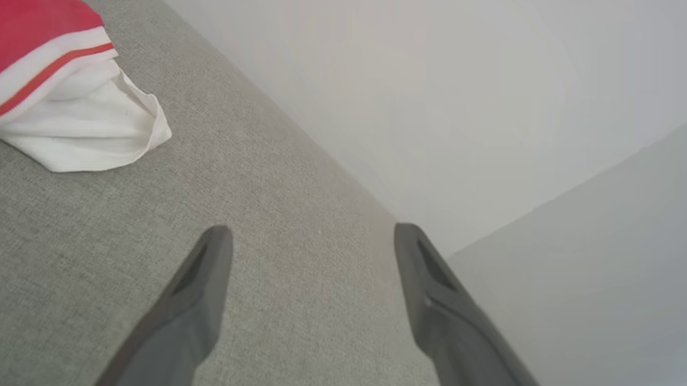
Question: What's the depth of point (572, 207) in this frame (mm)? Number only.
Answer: 810

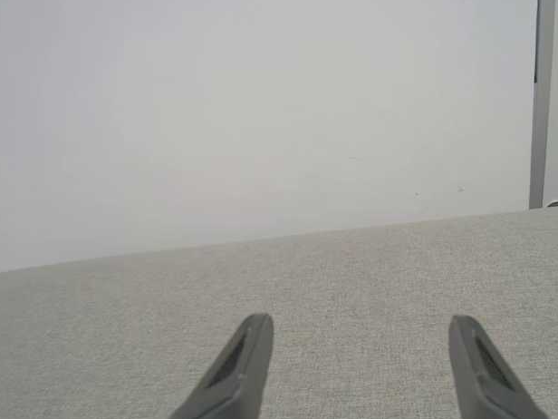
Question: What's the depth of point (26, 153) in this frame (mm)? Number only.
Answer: 753

